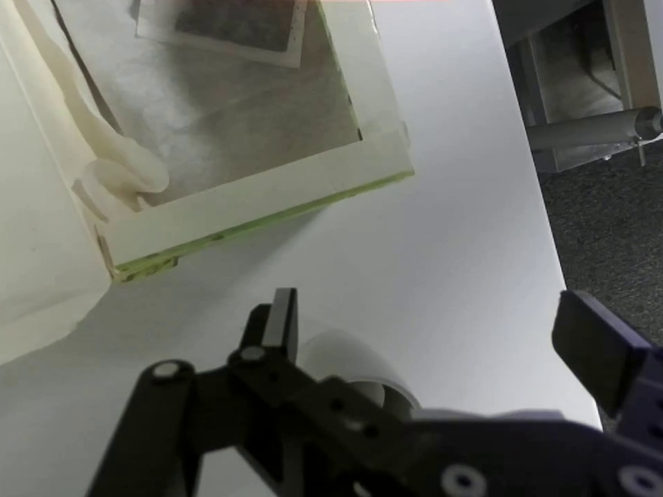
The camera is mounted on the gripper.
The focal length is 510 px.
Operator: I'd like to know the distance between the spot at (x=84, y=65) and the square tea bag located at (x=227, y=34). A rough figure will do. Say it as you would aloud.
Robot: seven centimetres
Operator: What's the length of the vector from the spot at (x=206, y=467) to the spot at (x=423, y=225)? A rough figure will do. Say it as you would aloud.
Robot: twenty-three centimetres
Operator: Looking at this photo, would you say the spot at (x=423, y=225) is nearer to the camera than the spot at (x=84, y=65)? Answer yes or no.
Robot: no
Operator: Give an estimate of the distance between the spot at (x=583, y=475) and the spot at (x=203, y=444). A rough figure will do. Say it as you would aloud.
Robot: eight centimetres
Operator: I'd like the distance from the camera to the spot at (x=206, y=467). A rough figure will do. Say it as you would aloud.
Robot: thirty-five centimetres
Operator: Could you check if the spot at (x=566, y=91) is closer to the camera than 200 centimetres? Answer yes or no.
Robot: yes
